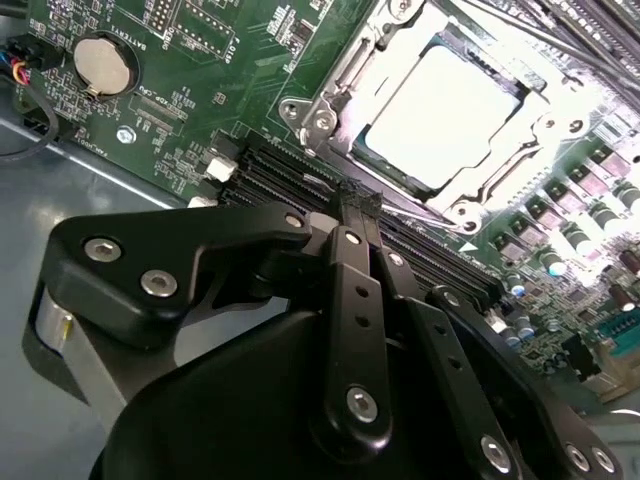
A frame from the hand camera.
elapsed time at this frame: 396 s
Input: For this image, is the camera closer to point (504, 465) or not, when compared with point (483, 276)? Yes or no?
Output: yes
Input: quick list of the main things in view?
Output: green circuit board, cpu, black slots, coin cell battery, black gripper
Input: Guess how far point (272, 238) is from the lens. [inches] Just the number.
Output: 4.0
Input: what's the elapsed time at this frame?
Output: The elapsed time is 396 s.
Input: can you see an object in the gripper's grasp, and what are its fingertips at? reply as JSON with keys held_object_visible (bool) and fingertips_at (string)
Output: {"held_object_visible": false, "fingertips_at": "long black slots"}
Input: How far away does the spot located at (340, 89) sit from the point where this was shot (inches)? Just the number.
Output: 5.6
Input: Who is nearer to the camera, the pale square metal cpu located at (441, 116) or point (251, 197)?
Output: pale square metal cpu located at (441, 116)
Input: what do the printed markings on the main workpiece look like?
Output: They are small white letters, numbers and outlines.
